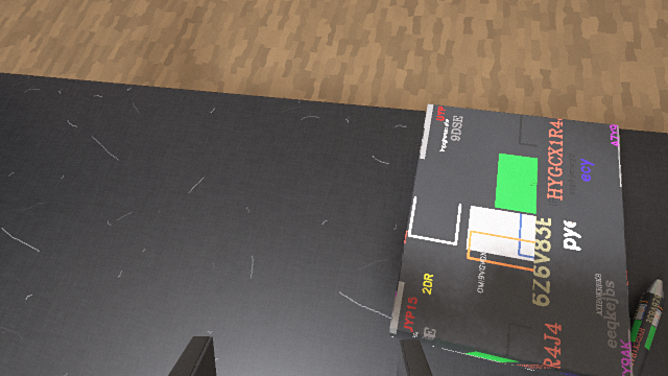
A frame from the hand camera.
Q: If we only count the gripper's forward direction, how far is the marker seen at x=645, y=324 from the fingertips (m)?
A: 0.117
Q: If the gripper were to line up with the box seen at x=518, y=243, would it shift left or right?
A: right
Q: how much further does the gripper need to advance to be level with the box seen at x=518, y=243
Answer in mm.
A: 112
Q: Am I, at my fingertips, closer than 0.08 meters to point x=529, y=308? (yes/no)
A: No
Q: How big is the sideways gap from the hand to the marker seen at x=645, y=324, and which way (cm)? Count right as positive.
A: +21.5
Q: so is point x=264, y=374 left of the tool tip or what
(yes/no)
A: Yes
